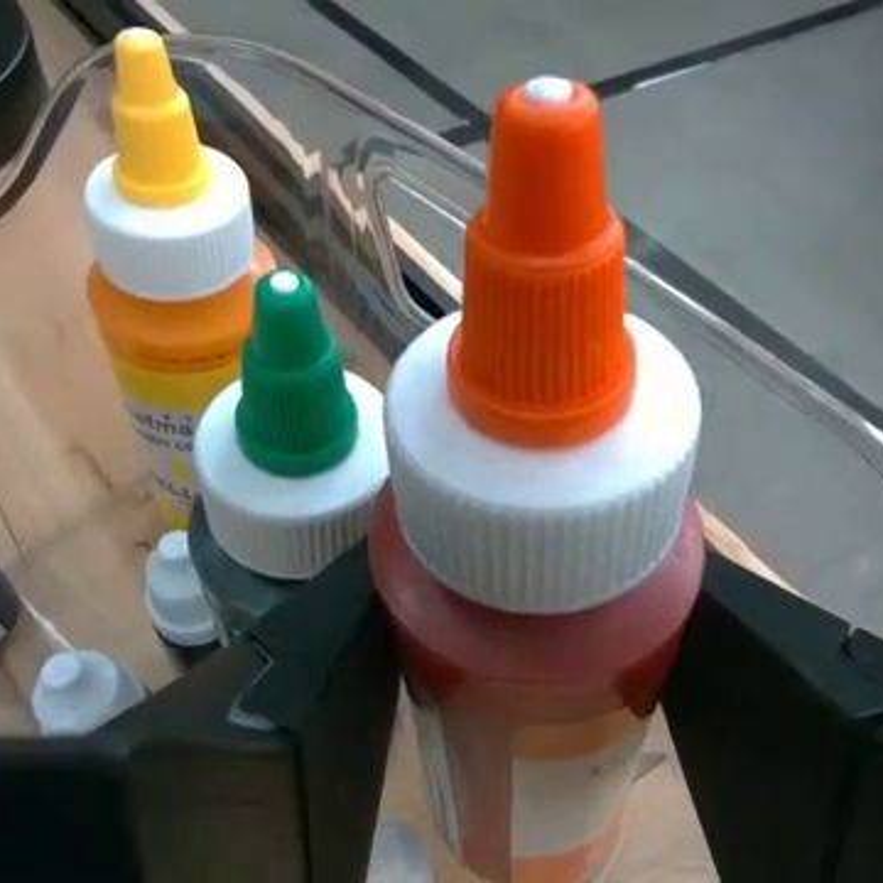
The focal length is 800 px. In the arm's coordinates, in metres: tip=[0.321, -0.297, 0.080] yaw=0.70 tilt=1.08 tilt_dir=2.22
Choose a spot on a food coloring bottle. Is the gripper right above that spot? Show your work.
Food coloring bottle: pixel (533, 540)
Where the gripper would land: (539, 570)
Gap right in the image ≈ -0.007 m
Gap up in the image ≈ -0.021 m (measured parallel to the ground, though from here the point appears above the landing spot)
Image right, in the arm's axes = (cos(yaw), sin(yaw)) = (cos(0.70), sin(0.70)) = (0.765, 0.644)
Image up, in the arm's axes = (-sin(yaw), cos(yaw)) = (-0.644, 0.765)
Move = gap right * image right + gap up * image up = -0.007 * (0.765, 0.644) + (-0.021) * (-0.644, 0.765) = (0.008, -0.021) m
Target = tip + move = (0.321, -0.297) + (0.008, -0.021) = (0.329, -0.318) m
Length of the move = sqrt(0.008^2 + (-0.021)^2) = 0.022 m
Lined up (within 0.02 m)? 0.022 >= 0.02, so no
